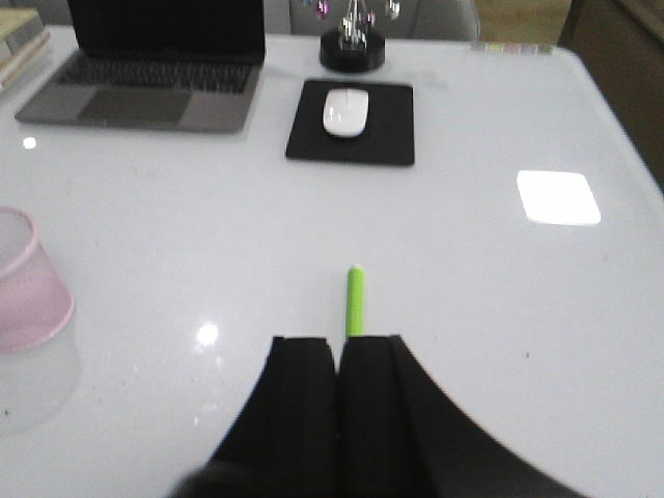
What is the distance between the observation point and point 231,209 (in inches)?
22.59

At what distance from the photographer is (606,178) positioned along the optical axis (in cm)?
62.2

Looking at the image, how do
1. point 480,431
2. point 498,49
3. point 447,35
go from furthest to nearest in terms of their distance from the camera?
point 447,35
point 498,49
point 480,431

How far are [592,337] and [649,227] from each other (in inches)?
7.11

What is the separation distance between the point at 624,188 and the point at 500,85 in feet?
0.820

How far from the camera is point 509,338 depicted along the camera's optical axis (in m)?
0.465

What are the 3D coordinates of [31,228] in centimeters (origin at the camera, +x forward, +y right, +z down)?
(41.6, -24.0, -0.7)

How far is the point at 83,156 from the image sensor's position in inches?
24.85

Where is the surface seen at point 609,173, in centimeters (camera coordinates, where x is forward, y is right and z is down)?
(62.8, 34.2, -7.7)

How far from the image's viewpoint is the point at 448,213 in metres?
0.577

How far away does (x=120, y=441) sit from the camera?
0.397 m

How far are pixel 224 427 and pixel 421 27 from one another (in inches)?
31.68

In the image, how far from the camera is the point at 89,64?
772 mm

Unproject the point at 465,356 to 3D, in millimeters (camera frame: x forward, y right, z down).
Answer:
(452, 120, 105)

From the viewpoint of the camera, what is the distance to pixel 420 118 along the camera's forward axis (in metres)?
0.705

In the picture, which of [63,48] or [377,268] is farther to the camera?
[63,48]

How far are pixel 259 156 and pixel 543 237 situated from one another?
1.130 feet

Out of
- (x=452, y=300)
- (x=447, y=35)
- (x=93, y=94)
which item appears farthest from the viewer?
(x=447, y=35)

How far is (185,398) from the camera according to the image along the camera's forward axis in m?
0.421

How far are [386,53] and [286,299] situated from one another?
520 mm

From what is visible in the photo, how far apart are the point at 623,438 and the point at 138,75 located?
73.2cm

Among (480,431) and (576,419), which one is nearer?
(480,431)

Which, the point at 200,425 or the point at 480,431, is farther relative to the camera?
the point at 200,425
